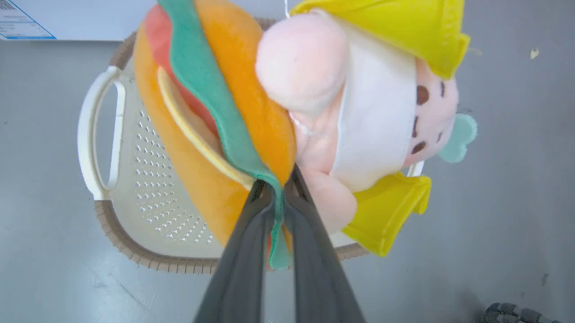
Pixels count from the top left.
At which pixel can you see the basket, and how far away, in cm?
(134, 189), 22.9 cm
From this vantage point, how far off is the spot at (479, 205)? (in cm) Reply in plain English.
Maybe 43.7 cm.
